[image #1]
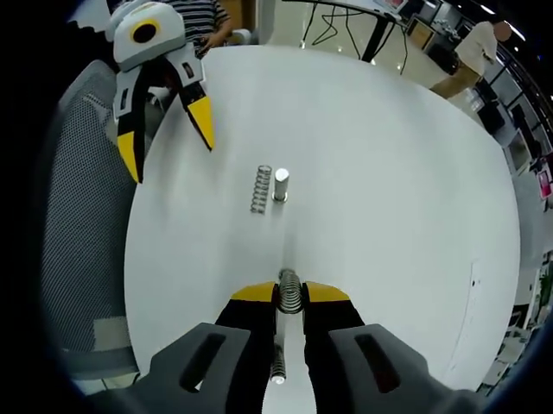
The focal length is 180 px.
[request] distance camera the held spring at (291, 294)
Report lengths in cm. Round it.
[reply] 10 cm.
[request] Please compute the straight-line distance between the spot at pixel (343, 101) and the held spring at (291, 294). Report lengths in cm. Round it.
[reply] 29 cm.
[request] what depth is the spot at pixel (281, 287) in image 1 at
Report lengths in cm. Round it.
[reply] 11 cm.
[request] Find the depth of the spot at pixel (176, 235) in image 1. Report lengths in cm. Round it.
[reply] 18 cm.
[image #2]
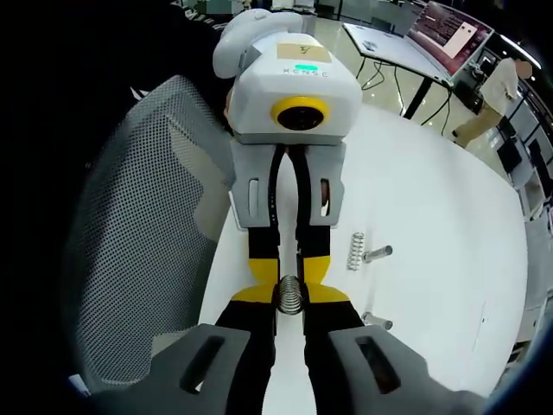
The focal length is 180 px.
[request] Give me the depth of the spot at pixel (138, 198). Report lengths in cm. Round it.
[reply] 15 cm.
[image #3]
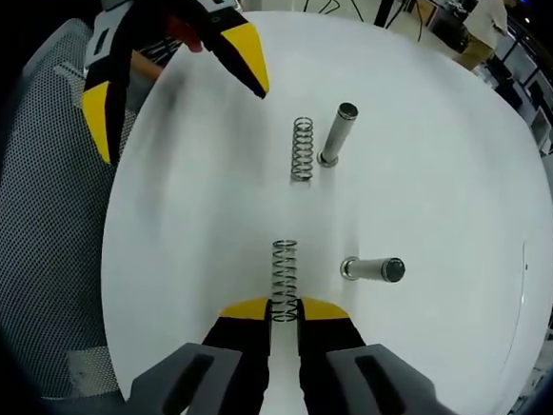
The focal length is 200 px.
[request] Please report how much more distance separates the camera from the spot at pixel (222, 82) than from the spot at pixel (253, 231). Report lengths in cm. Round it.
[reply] 4 cm.
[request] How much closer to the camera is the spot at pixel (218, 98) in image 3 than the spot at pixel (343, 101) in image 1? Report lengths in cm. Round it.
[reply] 8 cm.
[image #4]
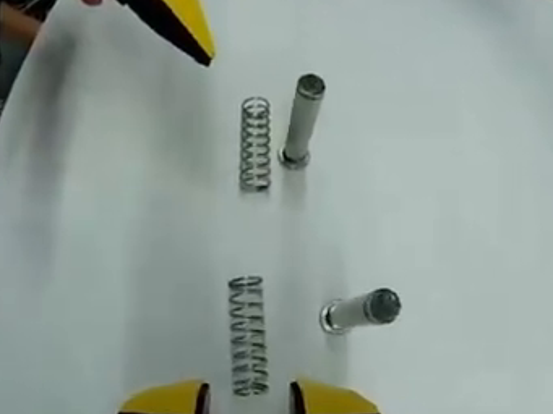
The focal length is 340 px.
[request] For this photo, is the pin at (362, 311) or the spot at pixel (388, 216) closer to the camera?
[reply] The pin at (362, 311).
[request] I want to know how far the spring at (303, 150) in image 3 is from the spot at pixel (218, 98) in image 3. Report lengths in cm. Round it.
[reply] 10 cm.
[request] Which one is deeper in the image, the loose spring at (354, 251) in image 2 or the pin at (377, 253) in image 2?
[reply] The loose spring.
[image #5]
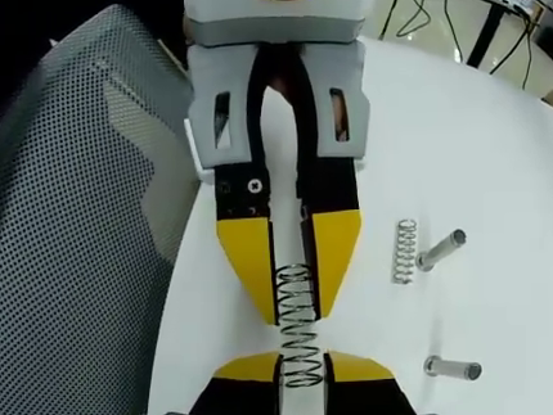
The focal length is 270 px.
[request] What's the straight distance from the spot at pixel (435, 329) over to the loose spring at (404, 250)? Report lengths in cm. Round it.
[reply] 7 cm.
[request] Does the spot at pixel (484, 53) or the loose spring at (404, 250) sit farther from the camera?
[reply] The spot at pixel (484, 53).
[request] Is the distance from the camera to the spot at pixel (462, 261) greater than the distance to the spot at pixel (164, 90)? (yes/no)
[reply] No.
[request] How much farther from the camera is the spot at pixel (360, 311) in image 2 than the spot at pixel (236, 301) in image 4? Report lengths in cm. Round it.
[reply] 4 cm.
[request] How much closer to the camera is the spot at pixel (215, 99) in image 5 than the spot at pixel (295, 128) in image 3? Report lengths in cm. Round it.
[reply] 5 cm.
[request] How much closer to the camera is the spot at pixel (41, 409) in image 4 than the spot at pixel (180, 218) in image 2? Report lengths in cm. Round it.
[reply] 9 cm.
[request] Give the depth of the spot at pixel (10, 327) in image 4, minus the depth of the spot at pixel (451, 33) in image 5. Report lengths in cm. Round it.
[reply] -51 cm.
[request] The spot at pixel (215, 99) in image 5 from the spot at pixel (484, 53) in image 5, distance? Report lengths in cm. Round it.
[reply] 77 cm.
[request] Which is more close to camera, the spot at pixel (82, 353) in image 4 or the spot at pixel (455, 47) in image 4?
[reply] The spot at pixel (82, 353) in image 4.
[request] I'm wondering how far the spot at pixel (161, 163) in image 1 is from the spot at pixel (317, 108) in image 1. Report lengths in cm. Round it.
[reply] 24 cm.
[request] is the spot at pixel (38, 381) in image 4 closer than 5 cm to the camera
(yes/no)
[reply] No.
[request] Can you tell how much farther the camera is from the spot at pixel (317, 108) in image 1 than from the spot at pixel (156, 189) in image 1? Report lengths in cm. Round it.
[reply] 5 cm.
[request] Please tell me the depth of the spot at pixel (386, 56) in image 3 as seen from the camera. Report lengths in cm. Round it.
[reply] 22 cm.
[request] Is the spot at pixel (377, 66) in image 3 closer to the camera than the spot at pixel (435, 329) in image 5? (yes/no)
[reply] No.
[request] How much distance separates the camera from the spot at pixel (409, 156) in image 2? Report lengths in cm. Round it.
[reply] 31 cm.
